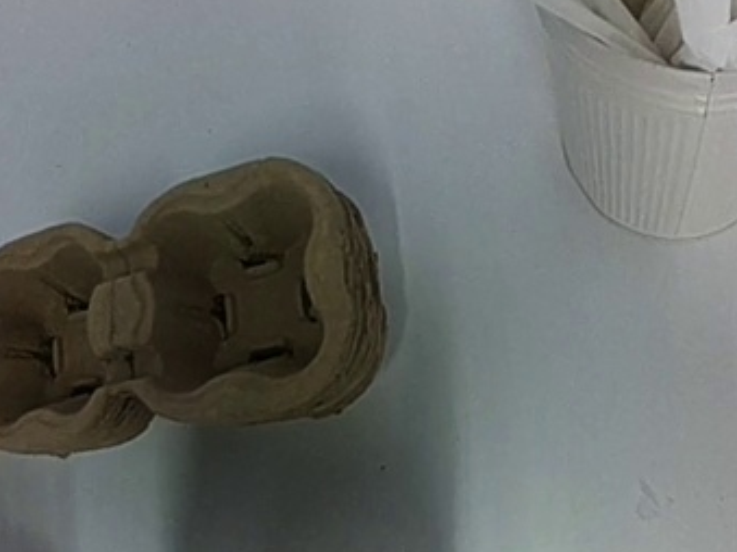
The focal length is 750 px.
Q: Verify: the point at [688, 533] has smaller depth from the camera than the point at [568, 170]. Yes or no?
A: Yes.
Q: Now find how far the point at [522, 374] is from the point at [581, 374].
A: Best guess: 1.1 inches.
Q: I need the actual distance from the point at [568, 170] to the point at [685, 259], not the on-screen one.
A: Approximately 2.9 inches.
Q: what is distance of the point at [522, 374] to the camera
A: Around 13.4 inches.
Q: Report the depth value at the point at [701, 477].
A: Close to 12.0 inches.
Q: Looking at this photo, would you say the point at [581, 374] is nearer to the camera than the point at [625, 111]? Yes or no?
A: No.
